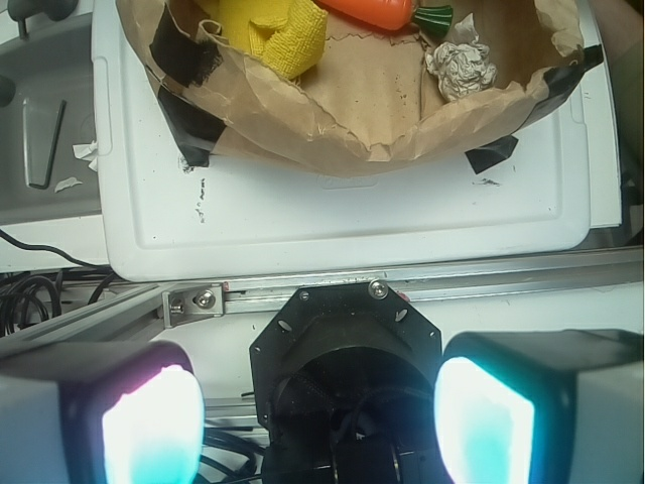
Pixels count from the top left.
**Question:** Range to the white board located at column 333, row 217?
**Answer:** I'd say 27.7 centimetres.

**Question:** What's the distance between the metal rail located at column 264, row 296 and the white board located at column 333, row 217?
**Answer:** approx 8.9 centimetres

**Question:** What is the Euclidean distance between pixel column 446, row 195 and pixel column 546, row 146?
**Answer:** That's roughly 9.7 centimetres.

